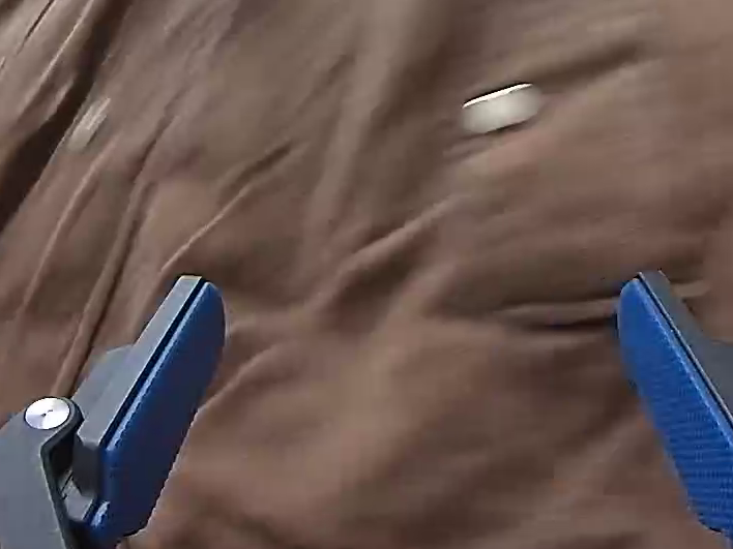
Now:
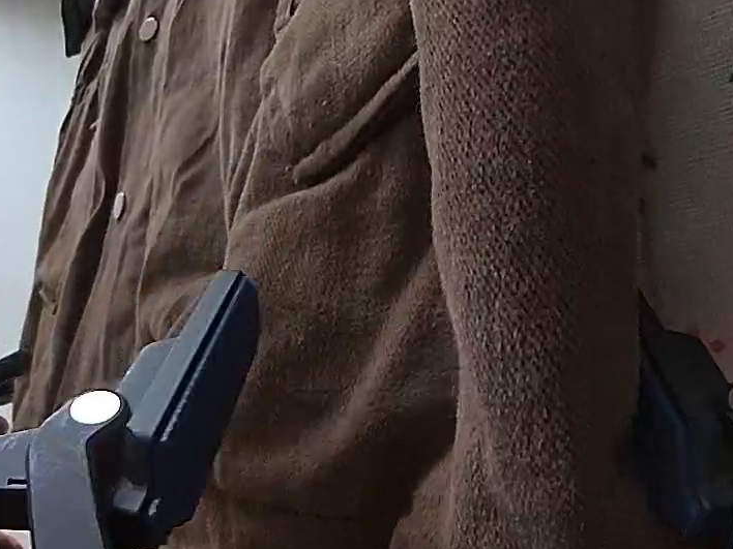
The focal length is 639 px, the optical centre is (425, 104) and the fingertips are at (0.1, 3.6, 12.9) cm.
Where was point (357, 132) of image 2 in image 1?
[594, 316]
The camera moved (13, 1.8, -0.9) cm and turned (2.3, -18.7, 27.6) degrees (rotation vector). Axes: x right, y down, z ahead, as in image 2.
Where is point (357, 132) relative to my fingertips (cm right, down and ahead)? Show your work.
Same point in image 1: (594, 316)
Lens distortion: large, but it mostly cancels out here
Without the rotation = (594, 316) rotated by (-2.3, 18.7, -27.6) degrees = (954, 207)
Shift in x = 954 - 357 = 597 px
Pixels from centre = 954 - 425 = 529 px
Depth = (focal length * move right - pixels from centre * move ahead) / shift = (639 * 13 - 529 * (-0.9)) / 597 = (8307 - (-476.1)) / 597 = 8783.1 / 597 = 14.7 cm
Right of the camera = (x - centre x) * depth / focal length = (357 - 425) * 14.7 / 639 = -1.6 cm
Down from the camera = (y - centre y) * depth / focal length = (132 - 104) * 14.7 / 639 = 0.6 cm
From the fingertips = (right, down, depth) - fingertips = (-1.6, 0.6, 14.7) - (0.1, 3.6, 12.9) = (-1.7, -3.0, 1.8) cm
Would the fingertips close on that exact spot? no
